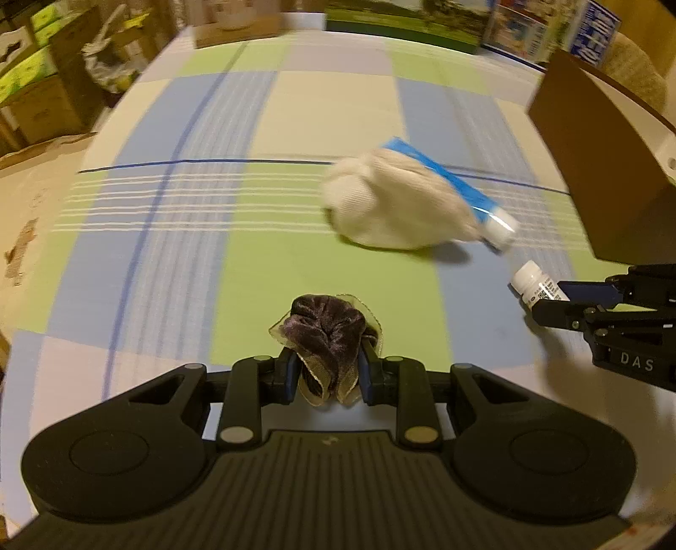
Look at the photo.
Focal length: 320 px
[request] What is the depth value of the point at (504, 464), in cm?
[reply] 4.6 centimeters
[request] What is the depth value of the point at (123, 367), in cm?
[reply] 16.5 centimeters
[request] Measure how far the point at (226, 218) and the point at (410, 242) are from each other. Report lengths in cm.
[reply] 13.3 centimeters
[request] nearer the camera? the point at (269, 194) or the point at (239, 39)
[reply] the point at (269, 194)
